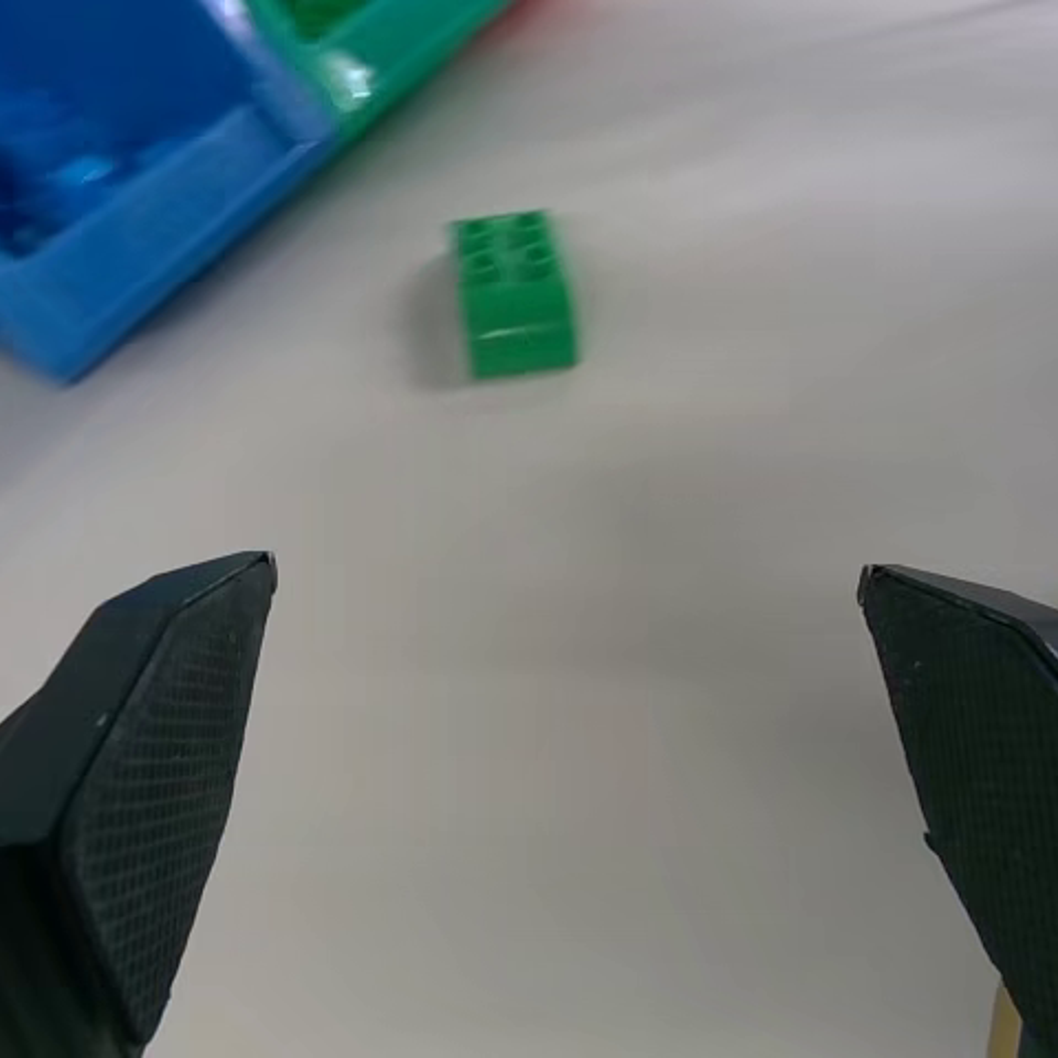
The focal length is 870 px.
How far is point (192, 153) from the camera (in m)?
0.261
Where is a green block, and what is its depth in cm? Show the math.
Location: (514, 296)
Edge pixels: (462, 301), (567, 287)
Apparent span = sqrt((567 - 462)^2 + (301 - 287)^2) = 106 px
True span ≈ 2.9 cm
Distance = focal length * true span / apparent span = 870 * 2.9 / 106 = 23.8 cm
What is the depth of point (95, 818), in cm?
6.1
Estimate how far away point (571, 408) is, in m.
0.243
